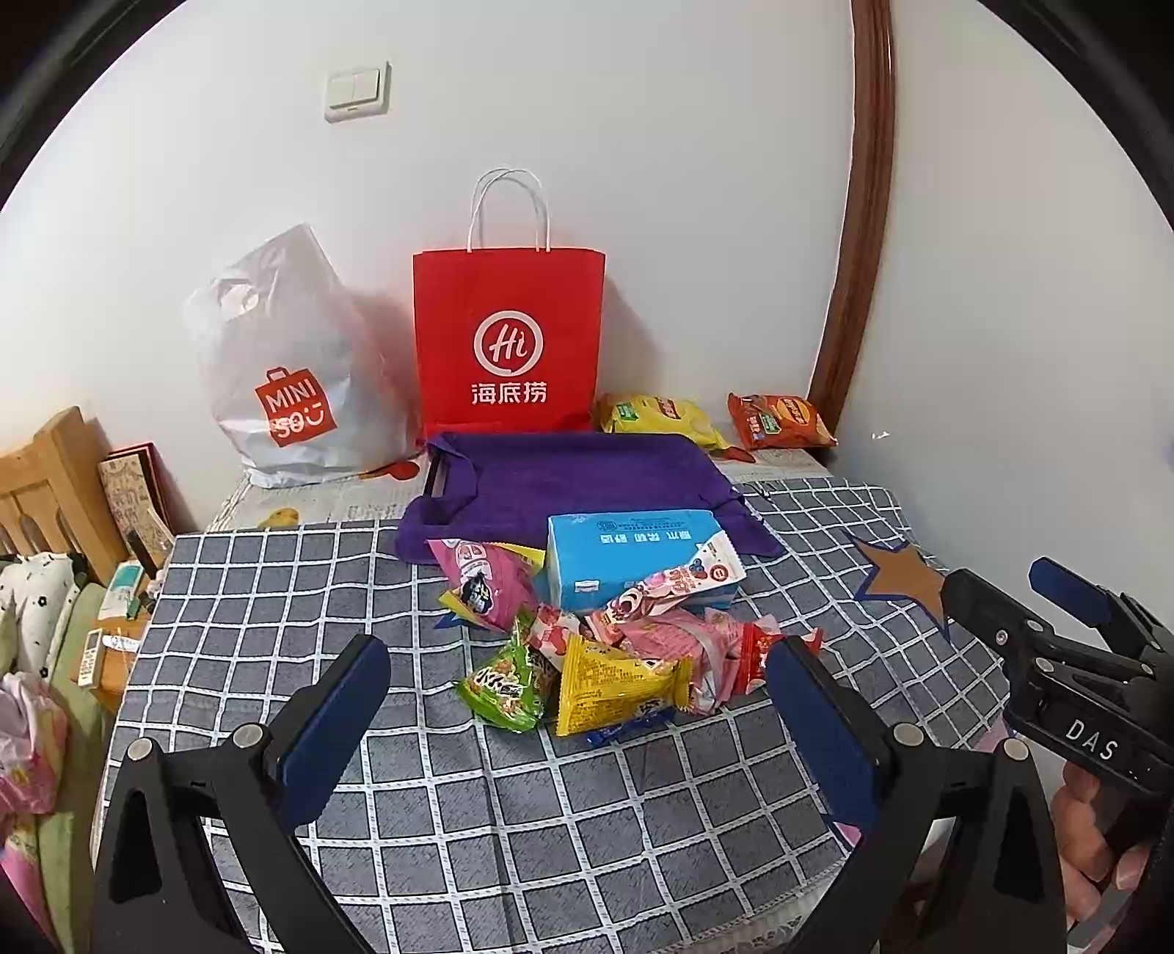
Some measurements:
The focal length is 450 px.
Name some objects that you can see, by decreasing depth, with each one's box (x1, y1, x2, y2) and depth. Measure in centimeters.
- orange chip bag: [727, 393, 836, 451], 69.0 cm
- yellow snack bag: [599, 396, 730, 451], 63.5 cm
- purple towel: [395, 433, 785, 564], 53.0 cm
- red paper bag: [413, 169, 605, 437], 51.9 cm
- white plastic bag: [183, 225, 414, 487], 42.6 cm
- blue tissue box: [546, 510, 737, 613], 35.3 cm
- red snack packet: [428, 539, 536, 633], 32.1 cm
- red snack packet: [732, 623, 824, 694], 31.7 cm
- red snack packet: [528, 604, 590, 672], 30.4 cm
- pink candy bag: [616, 608, 741, 715], 28.9 cm
- green candy bag: [456, 608, 558, 732], 27.6 cm
- yellow snack bag: [556, 635, 692, 737], 25.8 cm

